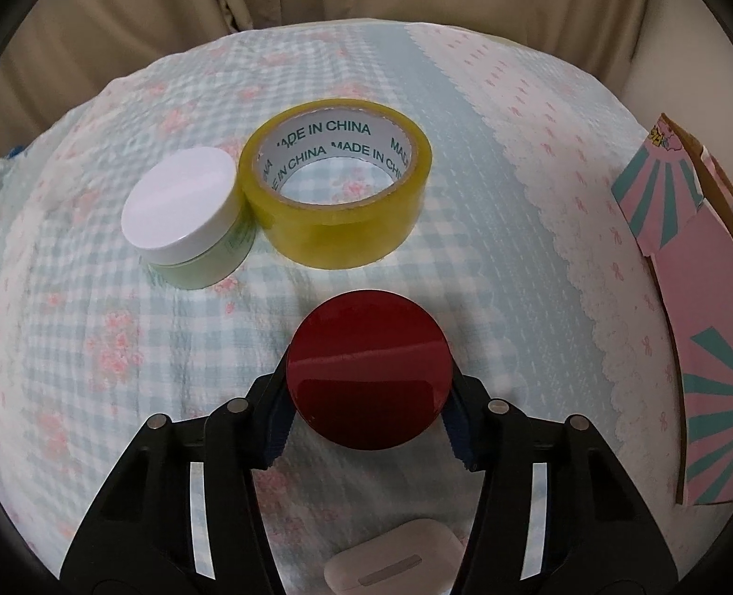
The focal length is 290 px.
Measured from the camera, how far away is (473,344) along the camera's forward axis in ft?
0.429

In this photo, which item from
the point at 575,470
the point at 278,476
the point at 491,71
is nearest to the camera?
the point at 575,470

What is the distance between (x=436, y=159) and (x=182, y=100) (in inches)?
10.94

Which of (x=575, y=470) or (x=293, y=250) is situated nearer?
(x=575, y=470)

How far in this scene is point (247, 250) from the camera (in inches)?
5.65

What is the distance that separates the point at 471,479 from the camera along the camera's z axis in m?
0.106

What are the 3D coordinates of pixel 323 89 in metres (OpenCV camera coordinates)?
(-0.039, -0.187, 0.209)

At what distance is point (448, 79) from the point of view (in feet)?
0.756

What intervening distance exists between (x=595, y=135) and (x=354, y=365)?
38.1cm

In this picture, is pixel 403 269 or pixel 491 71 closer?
pixel 403 269

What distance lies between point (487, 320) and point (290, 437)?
108 millimetres

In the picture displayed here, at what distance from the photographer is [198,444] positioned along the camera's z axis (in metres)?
0.064

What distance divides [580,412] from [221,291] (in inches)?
7.94

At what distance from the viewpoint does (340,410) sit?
77mm

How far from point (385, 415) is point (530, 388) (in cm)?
8.9

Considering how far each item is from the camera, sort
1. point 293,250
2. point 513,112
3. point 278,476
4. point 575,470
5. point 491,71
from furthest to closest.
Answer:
point 491,71 → point 513,112 → point 293,250 → point 278,476 → point 575,470

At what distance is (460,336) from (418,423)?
0.215 feet

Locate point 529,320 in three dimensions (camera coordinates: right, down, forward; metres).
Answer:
(0.086, 0.013, 0.136)

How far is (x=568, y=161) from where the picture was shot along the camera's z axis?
7.57 inches

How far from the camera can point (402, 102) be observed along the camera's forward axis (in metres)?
0.204

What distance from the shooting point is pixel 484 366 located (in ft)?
0.416

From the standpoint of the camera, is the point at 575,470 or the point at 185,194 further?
the point at 185,194

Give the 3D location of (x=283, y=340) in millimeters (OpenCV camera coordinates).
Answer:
(-38, 20, 128)
